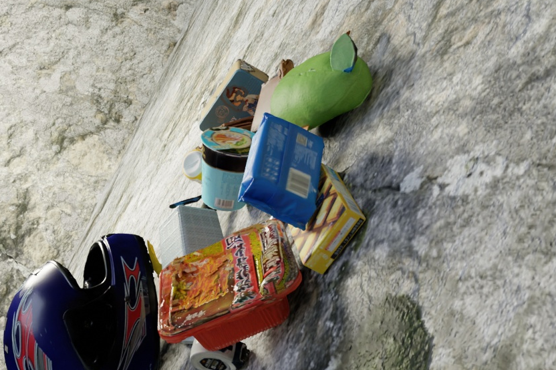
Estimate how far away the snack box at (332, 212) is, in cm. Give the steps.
Edges: (346, 185), (302, 264)
True size ≈ 11.2 cm
Size in the image = sqrt((346 - 302)^2 + (264 - 185)^2) = 90 px
Focal length ≈ 610 px
Distance from the camera = focal length * true size / size in the image = 610 * 11.2 / 90 = 75.9 cm
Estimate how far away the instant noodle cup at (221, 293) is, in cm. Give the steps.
Edges: (158, 333), (301, 272)
True size ≈ 19.7 cm
Size in the image = sqrt((301 - 158)^2 + (333 - 272)^2) = 155 px
Distance from the camera = focal length * true size / size in the image = 610 * 19.7 / 155 = 77.5 cm
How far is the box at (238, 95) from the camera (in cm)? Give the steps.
Edges: (247, 62), (203, 131)
True size ≈ 17.4 cm
Size in the image = sqrt((247 - 203)^2 + (131 - 62)^2) = 82 px
Distance from the camera = focal length * true size / size in the image = 610 * 17.4 / 82 = 129.4 cm
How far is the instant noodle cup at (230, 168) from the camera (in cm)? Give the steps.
Edges: (230, 127), (229, 210)
True size ≈ 14.2 cm
Size in the image = sqrt((230 - 229)^2 + (210 - 127)^2) = 83 px
Distance from the camera = focal length * true size / size in the image = 610 * 14.2 / 83 = 104.4 cm
